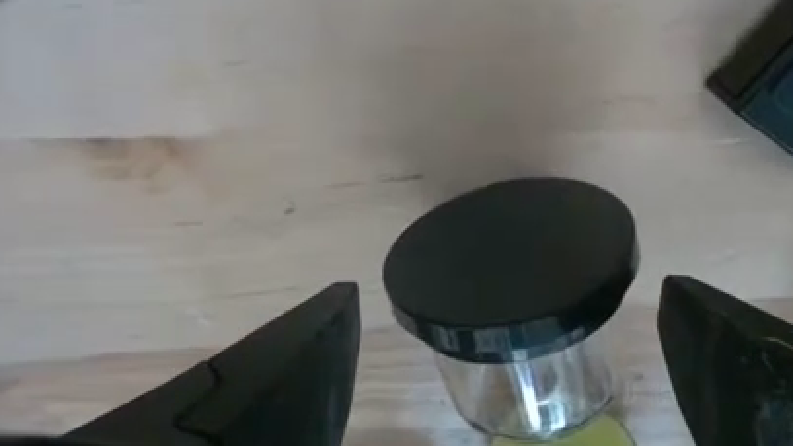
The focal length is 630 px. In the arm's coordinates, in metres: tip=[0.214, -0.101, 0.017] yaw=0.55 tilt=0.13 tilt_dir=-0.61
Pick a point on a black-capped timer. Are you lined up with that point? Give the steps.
Black-capped timer: pixel (513, 328)
Spot straight below the gripper: (518, 309)
Offset right in the image ≈ -0.003 m
Offset up in the image ≈ 0.007 m (measured parallel to the ground, though from here the point appears below the landing spot)
Image right, in the arm's axes = (cos(yaw), sin(yaw)) = (cos(0.55), sin(0.55)) = (0.853, 0.523)
Image up, in the arm's axes = (-sin(yaw), cos(yaw)) = (-0.523, 0.853)
Move = offset right * image right + offset up * image up = -0.003 * (0.853, 0.523) + 0.007 * (-0.523, 0.853) = (-0.006, 0.004) m
New position = tip + move = (0.214, -0.101) + (-0.006, 0.004) = (0.208, -0.097) m
Length of the move = sqrt((-0.006)^2 + 0.004^2) = 0.007 m
Lined up (within 0.02 m)? 0.007 < 0.02, so yes
